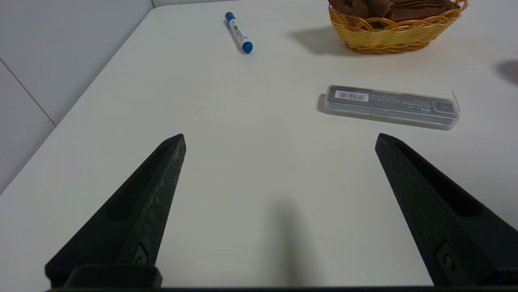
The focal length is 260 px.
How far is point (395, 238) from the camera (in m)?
0.191
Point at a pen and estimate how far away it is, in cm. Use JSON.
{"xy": [239, 32], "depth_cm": 41.6}
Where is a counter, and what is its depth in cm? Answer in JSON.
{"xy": [259, 170], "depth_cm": 24.2}
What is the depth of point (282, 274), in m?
0.179
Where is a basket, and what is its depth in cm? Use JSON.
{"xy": [394, 34], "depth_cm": 33.3}
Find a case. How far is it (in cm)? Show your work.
Pixel: (391, 106)
Endpoints: (326, 98), (458, 115)
Apparent span = sqrt((458 - 326)^2 + (115 - 98)^2) = 133 px
True span: about 12.9 cm
Depth = focal length * true span / apparent span = 260 * 12.9 / 133 = 25.2 cm
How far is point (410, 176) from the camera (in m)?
0.096
